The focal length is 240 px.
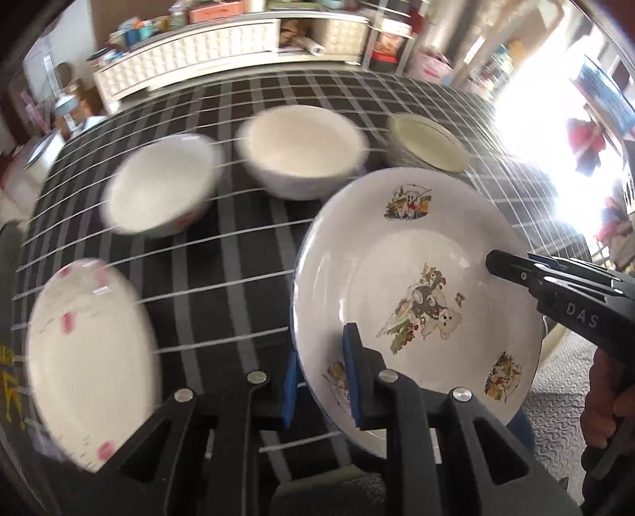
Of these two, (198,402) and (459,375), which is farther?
(459,375)

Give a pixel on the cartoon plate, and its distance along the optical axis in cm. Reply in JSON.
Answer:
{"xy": [420, 278], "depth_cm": 14.3}

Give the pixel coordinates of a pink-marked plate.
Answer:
(87, 357)

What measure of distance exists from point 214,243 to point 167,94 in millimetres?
364

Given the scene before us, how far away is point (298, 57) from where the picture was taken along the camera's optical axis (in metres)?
1.067

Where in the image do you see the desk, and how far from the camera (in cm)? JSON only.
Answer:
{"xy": [237, 246], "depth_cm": 20.7}

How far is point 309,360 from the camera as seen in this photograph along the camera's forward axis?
102mm

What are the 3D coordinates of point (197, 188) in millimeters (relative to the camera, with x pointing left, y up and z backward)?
(118, 73, -203)

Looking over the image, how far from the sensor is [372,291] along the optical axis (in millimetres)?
134

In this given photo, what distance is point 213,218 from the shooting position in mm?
214

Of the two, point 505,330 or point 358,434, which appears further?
point 505,330

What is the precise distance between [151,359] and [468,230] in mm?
253

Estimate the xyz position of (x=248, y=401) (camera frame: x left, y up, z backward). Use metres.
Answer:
(0.022, -0.042, -0.064)

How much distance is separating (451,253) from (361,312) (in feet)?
0.263

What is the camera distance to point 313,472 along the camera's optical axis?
141 millimetres

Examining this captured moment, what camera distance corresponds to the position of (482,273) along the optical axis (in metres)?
0.152

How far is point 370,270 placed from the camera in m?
0.136

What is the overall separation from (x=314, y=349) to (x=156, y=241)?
0.627ft

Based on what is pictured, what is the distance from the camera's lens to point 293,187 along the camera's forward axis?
0.194 m

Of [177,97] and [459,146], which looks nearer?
[459,146]
